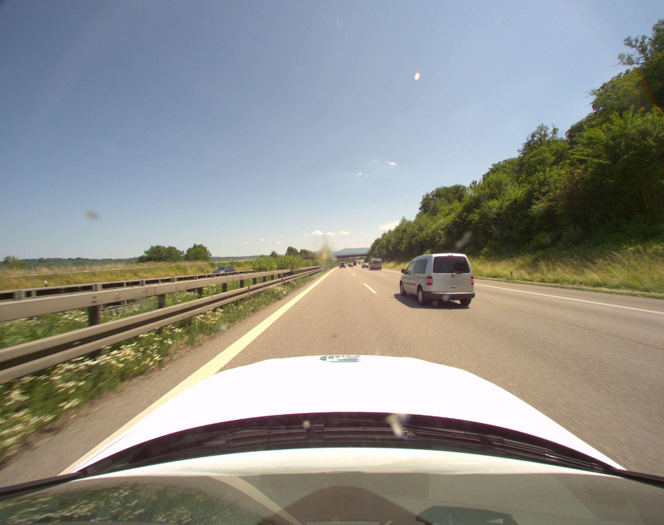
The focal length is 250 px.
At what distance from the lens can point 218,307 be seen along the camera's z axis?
694 centimetres

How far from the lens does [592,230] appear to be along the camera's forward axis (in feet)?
66.4

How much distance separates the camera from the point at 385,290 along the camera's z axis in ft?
45.2

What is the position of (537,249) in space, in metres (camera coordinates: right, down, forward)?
(20.12, -1.11, 24.93)

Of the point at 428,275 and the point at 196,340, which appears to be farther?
the point at 428,275

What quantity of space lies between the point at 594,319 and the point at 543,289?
839 cm

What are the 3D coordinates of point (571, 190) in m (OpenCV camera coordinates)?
(20.13, -5.97, 21.25)

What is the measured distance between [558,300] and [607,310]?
221cm

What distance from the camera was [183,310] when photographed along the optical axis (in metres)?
5.02

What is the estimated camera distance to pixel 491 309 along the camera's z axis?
7.89 meters

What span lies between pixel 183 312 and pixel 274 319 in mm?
2313

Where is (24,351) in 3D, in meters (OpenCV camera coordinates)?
(-3.09, 0.88, 2.46)

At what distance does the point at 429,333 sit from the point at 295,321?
3.24 m

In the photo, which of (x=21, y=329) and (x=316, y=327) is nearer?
(x=21, y=329)

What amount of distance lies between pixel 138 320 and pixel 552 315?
9.56m

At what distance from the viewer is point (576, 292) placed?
11.9m

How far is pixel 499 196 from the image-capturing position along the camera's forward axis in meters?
34.9

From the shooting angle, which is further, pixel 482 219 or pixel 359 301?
pixel 482 219

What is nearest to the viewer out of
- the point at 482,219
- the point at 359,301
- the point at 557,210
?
the point at 359,301

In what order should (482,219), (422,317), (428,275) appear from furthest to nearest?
(482,219)
(428,275)
(422,317)

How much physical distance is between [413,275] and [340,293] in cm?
377

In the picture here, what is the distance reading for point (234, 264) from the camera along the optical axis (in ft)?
207

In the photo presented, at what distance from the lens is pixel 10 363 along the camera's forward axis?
2.39 m
